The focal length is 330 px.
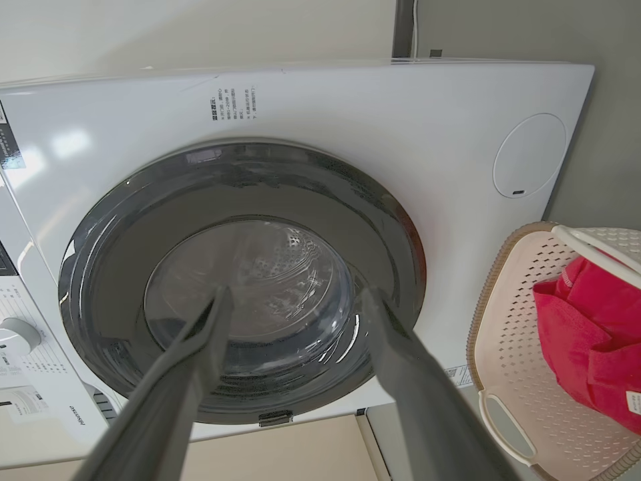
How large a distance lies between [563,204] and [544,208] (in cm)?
2.1

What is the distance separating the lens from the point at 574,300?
1.270 ft

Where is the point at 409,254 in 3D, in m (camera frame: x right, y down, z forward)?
(0.103, 0.017, 0.382)

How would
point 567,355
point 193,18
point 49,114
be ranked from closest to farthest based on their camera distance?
point 49,114
point 567,355
point 193,18

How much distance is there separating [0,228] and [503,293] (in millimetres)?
594

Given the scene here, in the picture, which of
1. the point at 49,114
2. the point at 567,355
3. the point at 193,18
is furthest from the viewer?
the point at 193,18

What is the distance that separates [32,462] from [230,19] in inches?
61.33

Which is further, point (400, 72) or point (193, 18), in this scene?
point (193, 18)

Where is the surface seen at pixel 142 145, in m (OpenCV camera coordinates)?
(-0.175, -0.093, 0.306)

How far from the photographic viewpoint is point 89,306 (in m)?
0.349

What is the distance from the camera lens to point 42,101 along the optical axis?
0.891ft

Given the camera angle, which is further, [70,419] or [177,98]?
[70,419]

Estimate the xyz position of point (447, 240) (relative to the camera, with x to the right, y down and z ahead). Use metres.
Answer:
(0.161, 0.001, 0.423)

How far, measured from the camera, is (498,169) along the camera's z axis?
38.6 cm

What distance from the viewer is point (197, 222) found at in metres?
0.331

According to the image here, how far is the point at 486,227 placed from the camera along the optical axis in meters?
0.424

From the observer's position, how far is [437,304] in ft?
1.580

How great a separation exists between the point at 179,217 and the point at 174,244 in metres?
0.038

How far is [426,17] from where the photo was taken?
24.34 inches

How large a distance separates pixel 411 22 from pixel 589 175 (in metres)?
0.440

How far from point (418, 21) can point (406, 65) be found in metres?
0.430

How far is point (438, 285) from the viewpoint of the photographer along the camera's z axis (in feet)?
1.515

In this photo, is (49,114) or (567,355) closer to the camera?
(49,114)
